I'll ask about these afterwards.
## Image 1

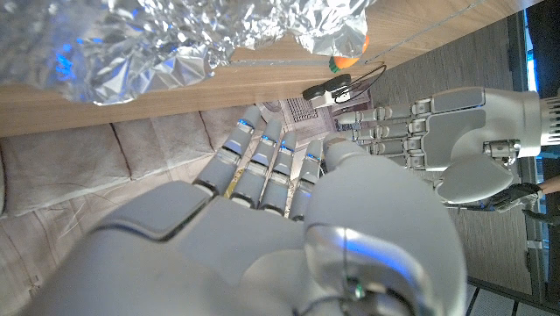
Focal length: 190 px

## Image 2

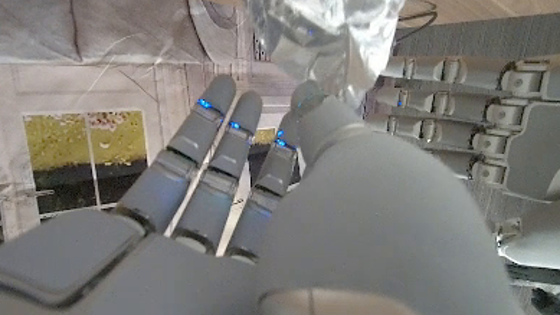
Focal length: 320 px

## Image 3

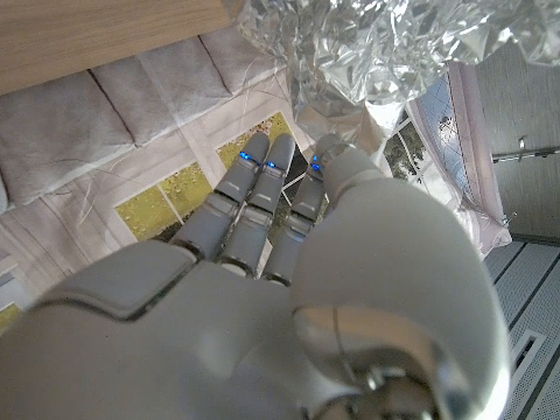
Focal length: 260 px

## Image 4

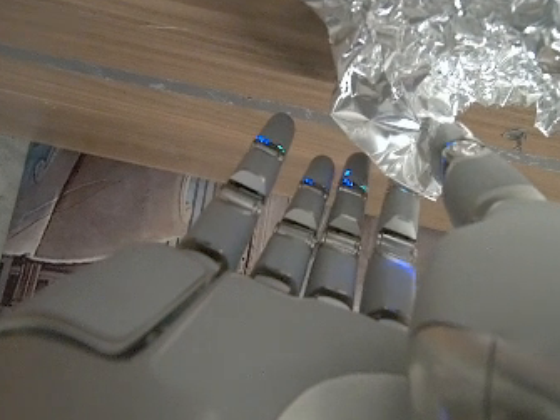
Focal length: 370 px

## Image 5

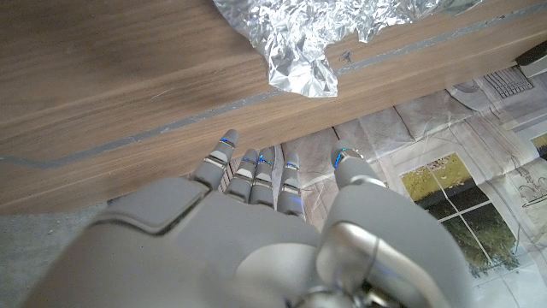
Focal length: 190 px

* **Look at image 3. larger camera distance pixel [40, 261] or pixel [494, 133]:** pixel [494, 133]
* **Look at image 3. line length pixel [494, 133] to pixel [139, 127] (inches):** 80.3
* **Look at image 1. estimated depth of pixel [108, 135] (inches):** 16.3
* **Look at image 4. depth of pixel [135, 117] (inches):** 14.8
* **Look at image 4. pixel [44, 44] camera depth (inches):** 11.2
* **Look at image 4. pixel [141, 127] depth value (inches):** 15.8
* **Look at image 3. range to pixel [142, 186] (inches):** 17.8
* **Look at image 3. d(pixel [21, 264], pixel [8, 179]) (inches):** 4.7
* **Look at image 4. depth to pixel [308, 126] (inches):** 11.3
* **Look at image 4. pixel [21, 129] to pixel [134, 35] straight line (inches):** 14.3
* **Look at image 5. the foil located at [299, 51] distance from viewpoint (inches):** 6.0
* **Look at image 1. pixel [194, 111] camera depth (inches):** 19.8
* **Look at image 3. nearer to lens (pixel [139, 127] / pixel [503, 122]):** pixel [139, 127]
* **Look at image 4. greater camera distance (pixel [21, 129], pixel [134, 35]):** pixel [21, 129]
